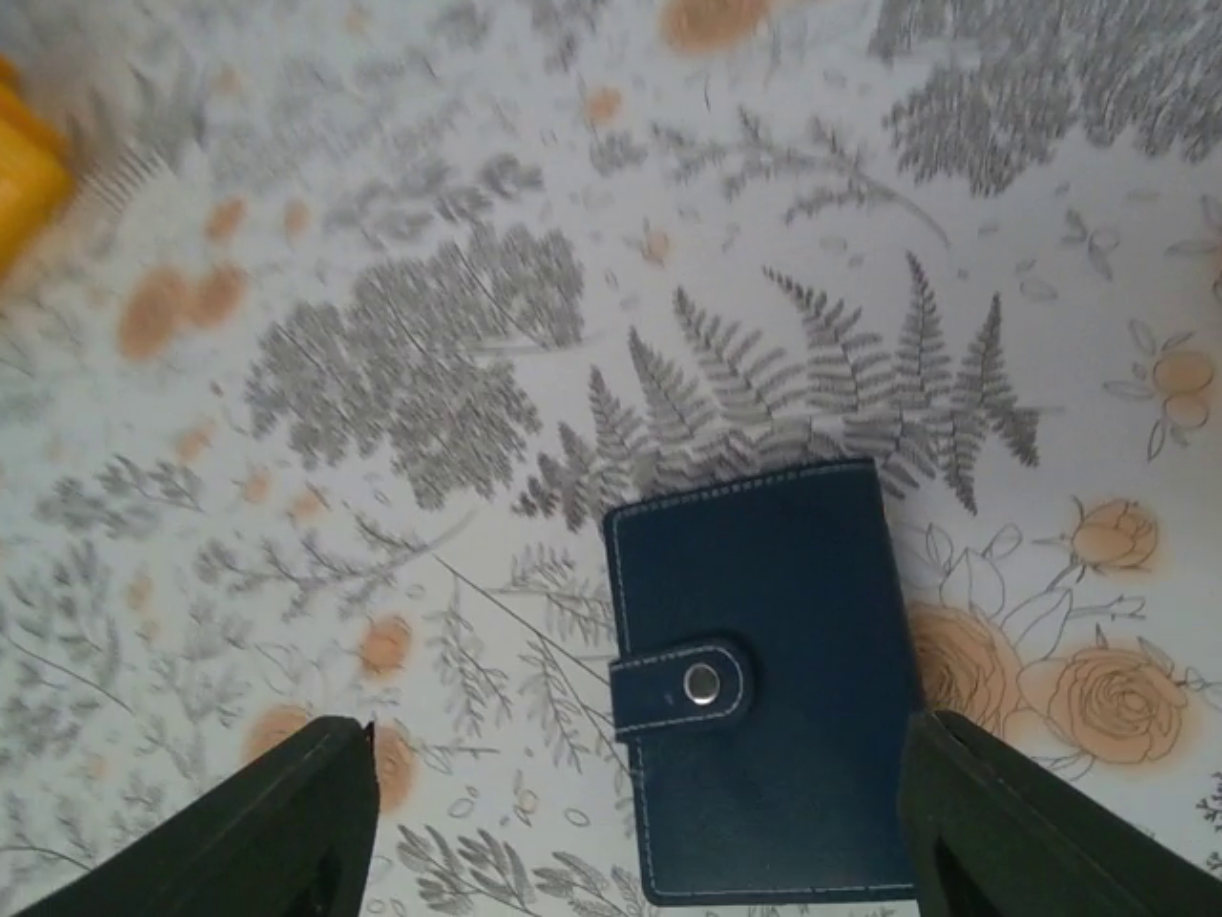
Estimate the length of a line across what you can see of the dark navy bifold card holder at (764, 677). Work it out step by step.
True span ≈ 7.7 cm
Edge pixels: (613, 712), (914, 675)
Apparent span = √((914 - 613)² + (712 - 675)²) = 303 px
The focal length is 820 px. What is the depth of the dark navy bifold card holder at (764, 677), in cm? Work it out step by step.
Depth = focal length · true span / apparent span = 820 · 7.7 / 303 = 20.8 cm
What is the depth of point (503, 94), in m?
0.320
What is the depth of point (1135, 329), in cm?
20.9
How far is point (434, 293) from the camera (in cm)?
30.7
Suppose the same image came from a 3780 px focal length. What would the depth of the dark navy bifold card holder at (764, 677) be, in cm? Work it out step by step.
Depth = focal length · true span / apparent span = 3780 · 7.7 / 303 = 96.1 cm
